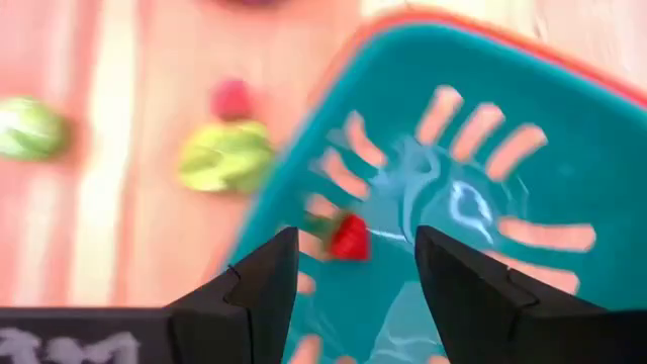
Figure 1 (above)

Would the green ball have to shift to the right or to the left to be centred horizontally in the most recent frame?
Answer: Right.
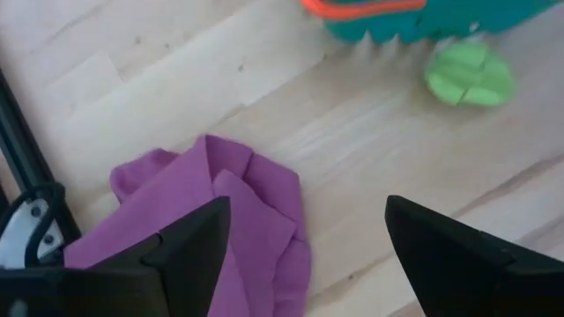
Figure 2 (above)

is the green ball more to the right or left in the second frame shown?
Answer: Right.
